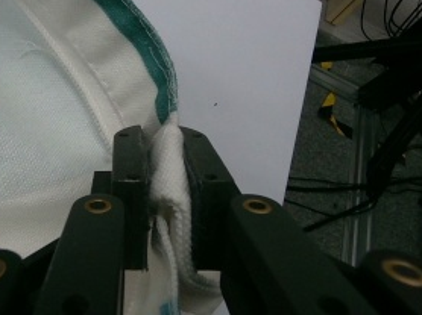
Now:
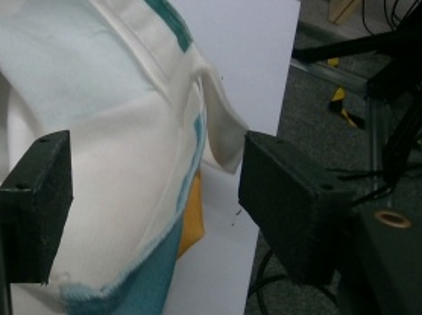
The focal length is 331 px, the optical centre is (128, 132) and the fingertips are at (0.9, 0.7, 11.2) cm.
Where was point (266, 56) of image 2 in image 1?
[282, 68]
